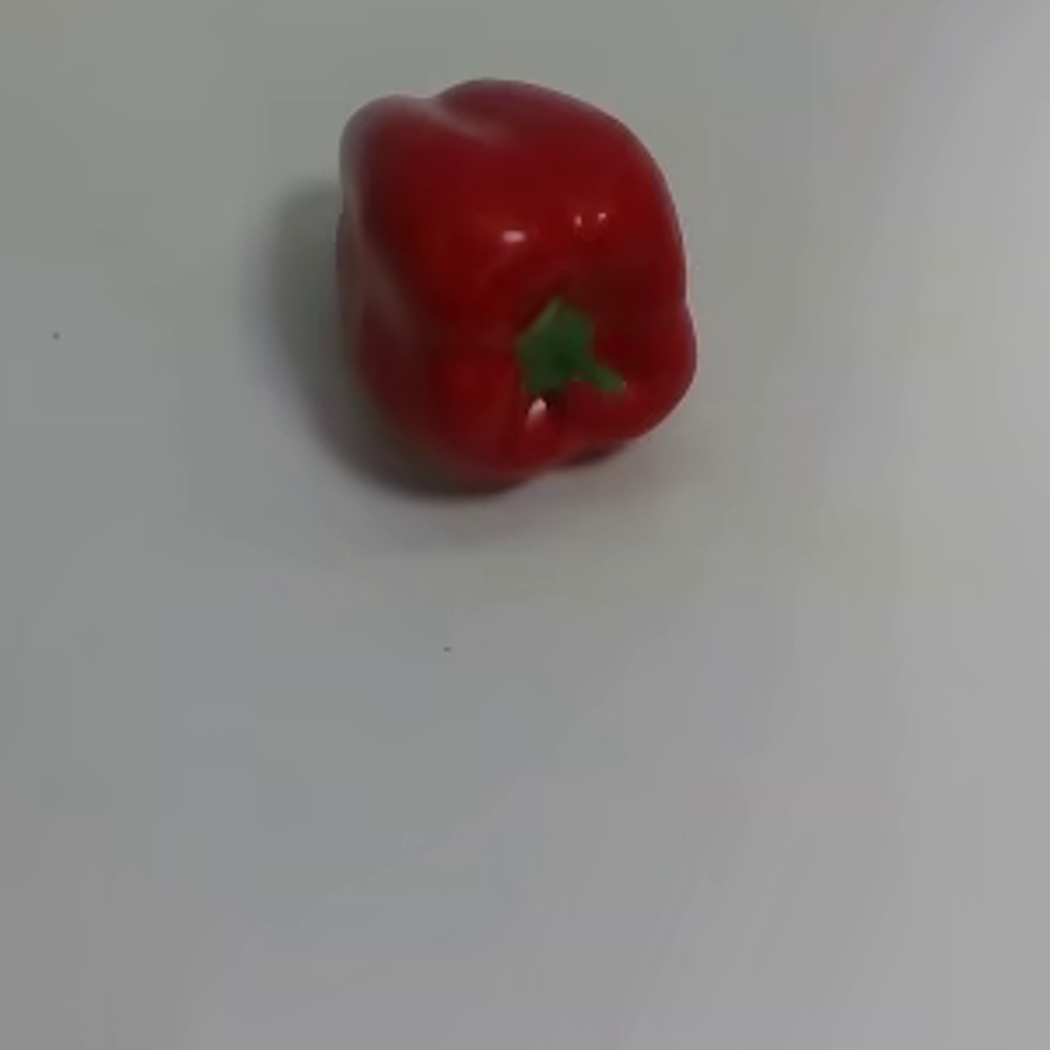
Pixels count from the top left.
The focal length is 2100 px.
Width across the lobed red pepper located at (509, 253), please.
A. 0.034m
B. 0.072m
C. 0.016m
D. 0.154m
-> B
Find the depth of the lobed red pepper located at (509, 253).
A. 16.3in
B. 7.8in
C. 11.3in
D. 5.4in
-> A
